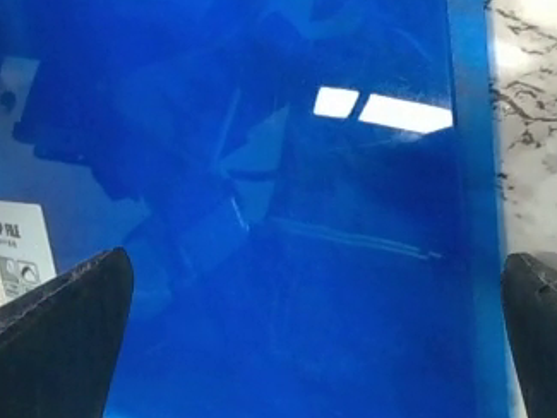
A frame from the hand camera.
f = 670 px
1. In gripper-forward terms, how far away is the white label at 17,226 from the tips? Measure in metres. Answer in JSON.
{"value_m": 0.086}
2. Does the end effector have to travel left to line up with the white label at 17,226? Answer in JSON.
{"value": true}
